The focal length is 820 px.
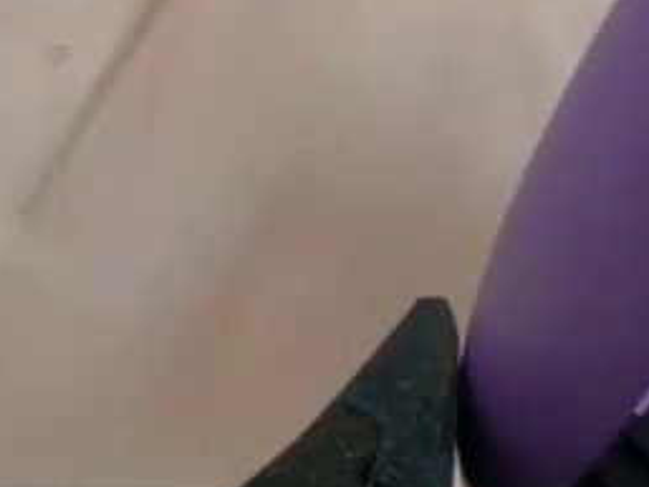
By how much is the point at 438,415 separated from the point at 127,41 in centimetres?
16.7

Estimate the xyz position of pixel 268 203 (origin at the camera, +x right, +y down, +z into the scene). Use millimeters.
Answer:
(-14, -11, 217)

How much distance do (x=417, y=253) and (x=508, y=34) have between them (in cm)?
8.0

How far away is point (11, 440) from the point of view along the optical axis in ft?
0.617

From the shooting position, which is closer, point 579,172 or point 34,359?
point 579,172

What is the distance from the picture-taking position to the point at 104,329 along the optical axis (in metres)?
0.199

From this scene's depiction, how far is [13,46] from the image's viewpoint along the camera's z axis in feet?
0.668

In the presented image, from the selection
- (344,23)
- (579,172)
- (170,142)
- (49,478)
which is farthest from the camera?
(344,23)

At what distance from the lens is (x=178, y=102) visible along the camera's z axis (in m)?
0.214

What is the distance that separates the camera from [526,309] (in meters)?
0.076

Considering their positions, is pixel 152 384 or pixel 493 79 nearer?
pixel 152 384

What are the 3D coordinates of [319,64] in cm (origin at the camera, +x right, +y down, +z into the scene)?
(-0.1, -5.1, 22.9)

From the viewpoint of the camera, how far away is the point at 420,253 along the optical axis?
228 millimetres

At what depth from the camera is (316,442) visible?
6.9 centimetres

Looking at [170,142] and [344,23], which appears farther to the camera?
[344,23]

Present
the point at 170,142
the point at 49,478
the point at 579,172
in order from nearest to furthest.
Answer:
the point at 579,172 < the point at 49,478 < the point at 170,142

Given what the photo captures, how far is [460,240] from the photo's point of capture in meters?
0.232

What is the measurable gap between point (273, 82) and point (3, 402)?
0.104 meters

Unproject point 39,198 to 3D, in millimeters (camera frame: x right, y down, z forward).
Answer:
(-67, -11, 199)

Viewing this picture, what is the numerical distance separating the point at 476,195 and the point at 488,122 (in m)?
0.024

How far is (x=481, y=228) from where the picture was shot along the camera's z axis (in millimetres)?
235

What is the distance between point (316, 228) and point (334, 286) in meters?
0.016

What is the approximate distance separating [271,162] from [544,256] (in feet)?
0.492
